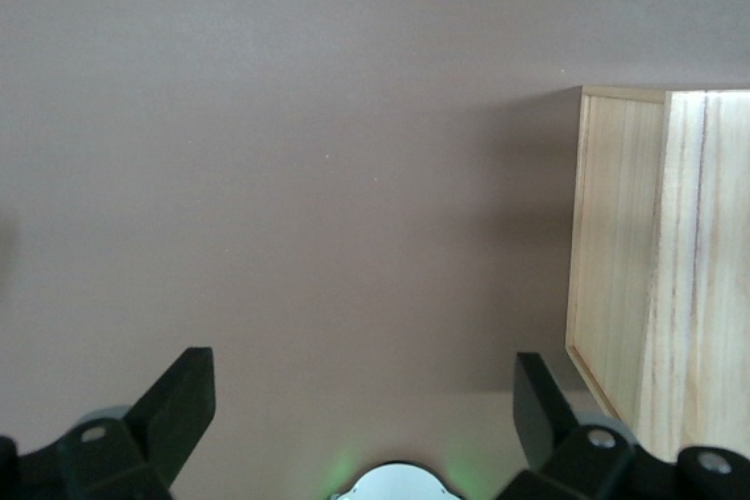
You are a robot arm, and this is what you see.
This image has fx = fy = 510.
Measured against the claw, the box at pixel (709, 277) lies right.
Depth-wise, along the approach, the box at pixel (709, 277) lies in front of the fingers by 0.270 meters.
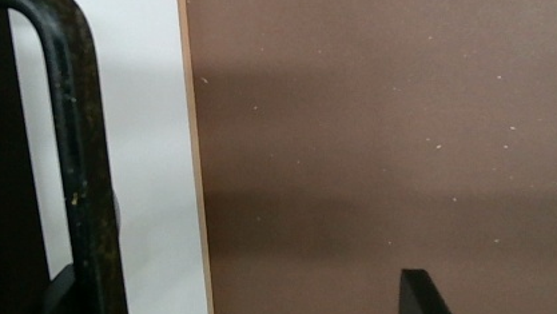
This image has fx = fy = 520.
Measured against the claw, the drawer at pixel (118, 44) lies left.
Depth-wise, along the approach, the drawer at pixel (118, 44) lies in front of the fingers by 0.054 meters.
